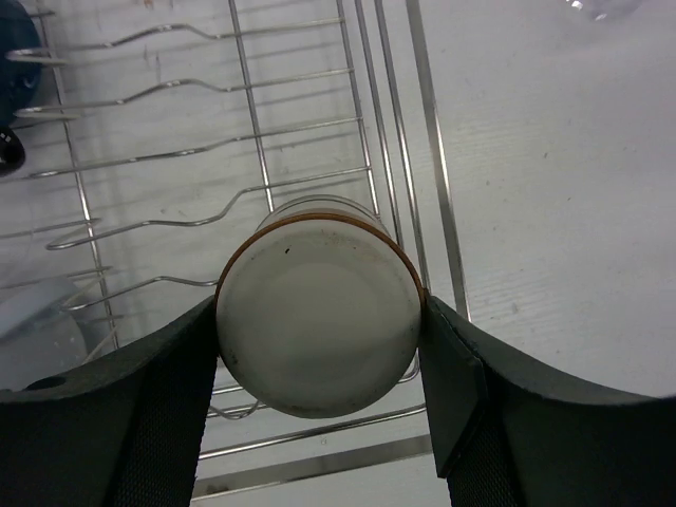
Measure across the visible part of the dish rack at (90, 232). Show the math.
True span ≈ 25.0 cm
Opposite edges: (23, 184), (403, 127)
Span in the image = √((403 - 23)² + (184 - 127)²) = 384 px
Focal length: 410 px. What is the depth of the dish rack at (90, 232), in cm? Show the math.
Depth = focal length · true span / span in the image = 410 · 25.0 / 384 = 26.7 cm
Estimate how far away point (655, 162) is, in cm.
27.8
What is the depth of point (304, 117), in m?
0.27
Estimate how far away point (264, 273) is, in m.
0.12
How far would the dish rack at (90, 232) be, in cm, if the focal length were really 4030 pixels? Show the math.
Depth = focal length · true span / span in the image = 4030 · 25.0 / 384 = 262.4 cm
